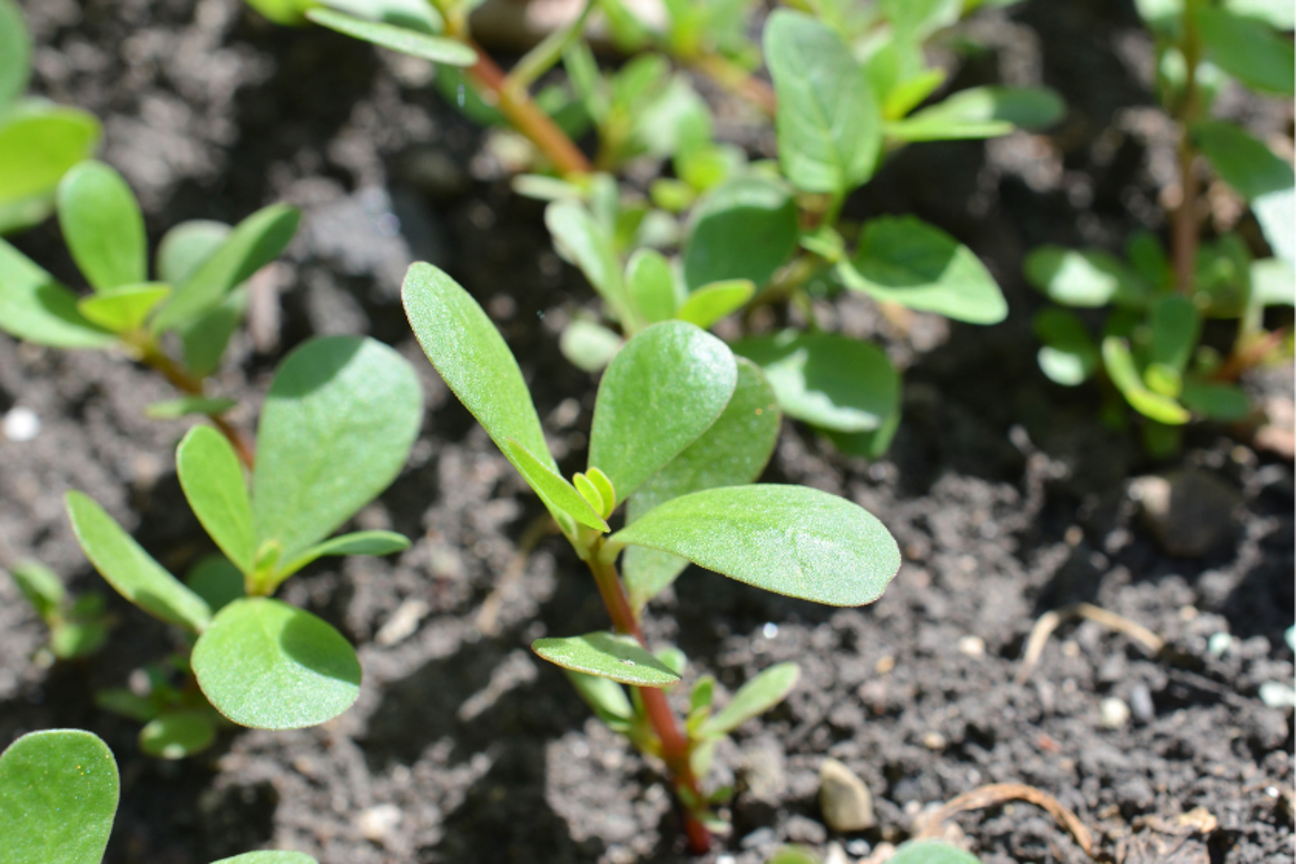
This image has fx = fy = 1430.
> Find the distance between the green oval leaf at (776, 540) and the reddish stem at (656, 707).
~2.7 cm
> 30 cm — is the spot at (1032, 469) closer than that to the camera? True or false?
true
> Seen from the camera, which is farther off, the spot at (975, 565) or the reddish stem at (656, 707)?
the spot at (975, 565)
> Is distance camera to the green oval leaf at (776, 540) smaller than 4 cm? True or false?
false
